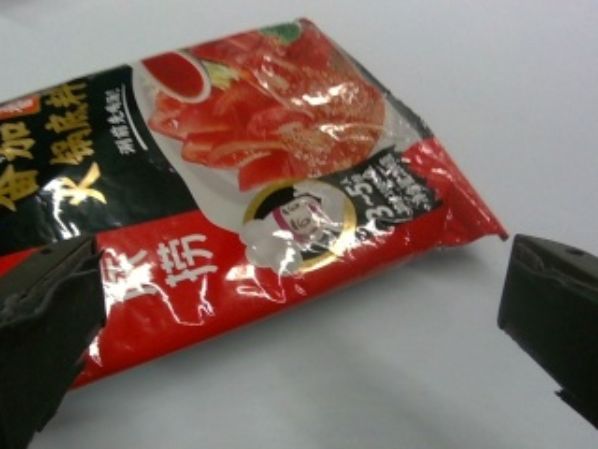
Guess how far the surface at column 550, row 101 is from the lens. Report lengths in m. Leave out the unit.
0.223
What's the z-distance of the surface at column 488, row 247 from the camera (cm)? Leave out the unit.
17.9
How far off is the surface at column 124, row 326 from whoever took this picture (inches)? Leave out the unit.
5.1
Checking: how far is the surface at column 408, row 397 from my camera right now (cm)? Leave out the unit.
14.6
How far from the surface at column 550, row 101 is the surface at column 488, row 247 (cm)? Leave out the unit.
10.1
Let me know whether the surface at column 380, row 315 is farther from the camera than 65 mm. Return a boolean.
True
